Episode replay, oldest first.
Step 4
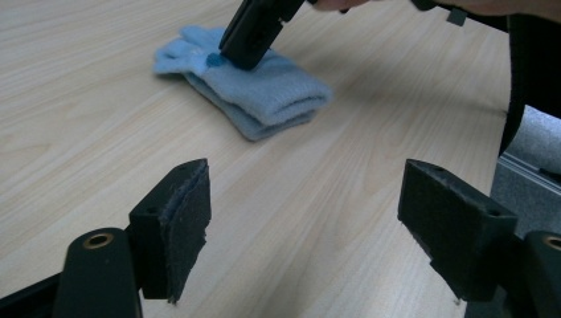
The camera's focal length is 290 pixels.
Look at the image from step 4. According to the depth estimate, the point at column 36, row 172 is fifteen centimetres from the camera.
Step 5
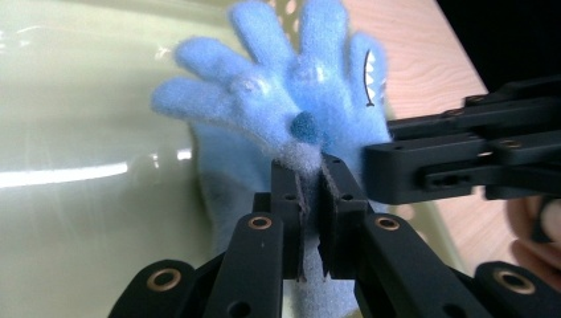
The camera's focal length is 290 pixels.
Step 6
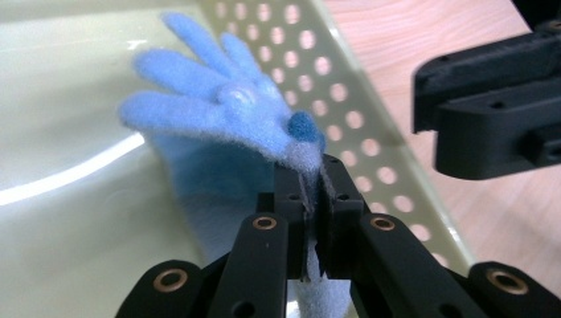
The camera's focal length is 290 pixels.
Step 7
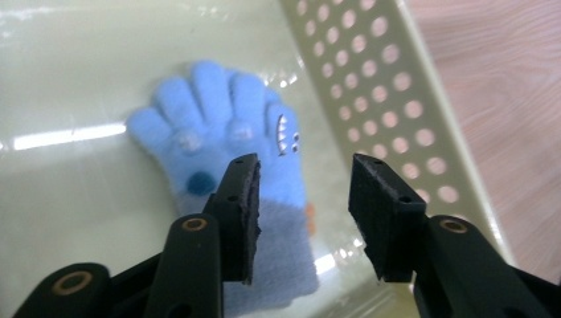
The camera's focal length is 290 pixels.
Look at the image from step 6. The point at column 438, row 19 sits thirty-five centimetres from the camera.
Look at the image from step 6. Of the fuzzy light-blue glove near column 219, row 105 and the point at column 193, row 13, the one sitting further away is the point at column 193, row 13.
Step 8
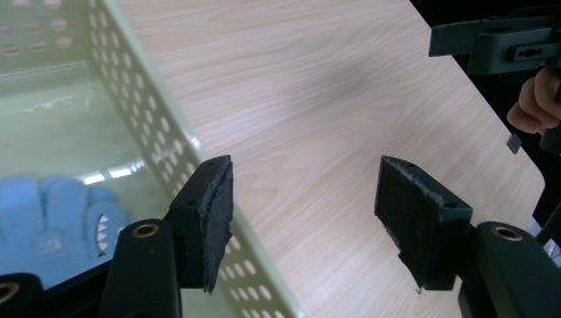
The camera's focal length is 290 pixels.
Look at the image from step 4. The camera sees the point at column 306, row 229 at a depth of sixteen centimetres.
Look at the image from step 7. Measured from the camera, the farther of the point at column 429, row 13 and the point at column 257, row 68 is the point at column 429, row 13.
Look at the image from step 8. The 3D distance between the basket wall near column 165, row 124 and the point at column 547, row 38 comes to twenty-three centimetres.
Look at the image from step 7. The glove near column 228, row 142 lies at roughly fifteen centimetres from the camera.
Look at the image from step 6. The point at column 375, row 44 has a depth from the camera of twenty-eight centimetres.
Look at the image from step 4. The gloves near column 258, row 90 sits eighteen centimetres from the camera.
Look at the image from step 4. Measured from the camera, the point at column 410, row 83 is twenty-six centimetres away.
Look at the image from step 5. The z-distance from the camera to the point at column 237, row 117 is nine centimetres.
